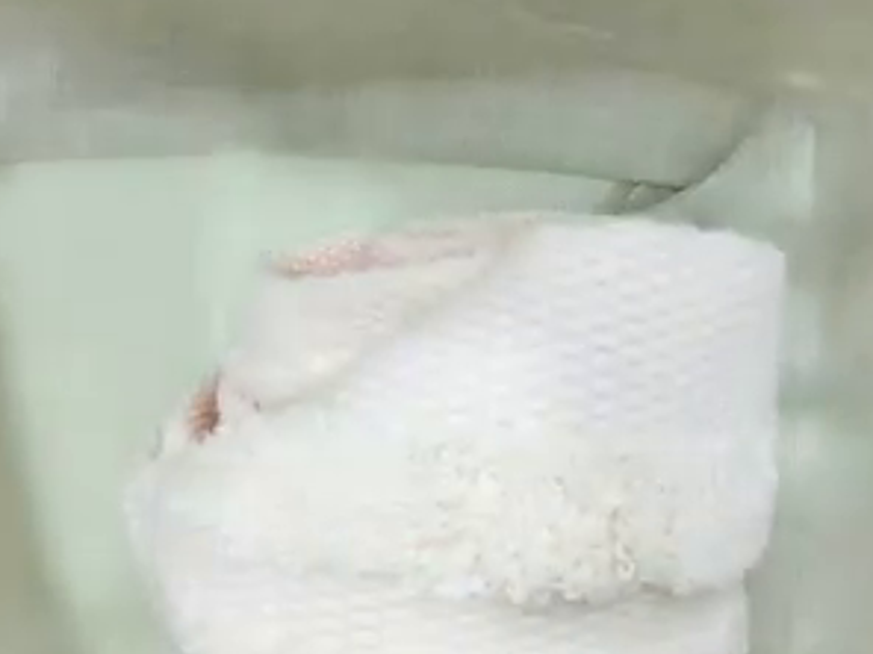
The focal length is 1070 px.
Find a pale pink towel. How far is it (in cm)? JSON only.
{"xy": [464, 543], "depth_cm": 9.0}
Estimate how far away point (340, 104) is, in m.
0.19
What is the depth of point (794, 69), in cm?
18.7
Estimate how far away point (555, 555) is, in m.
0.09
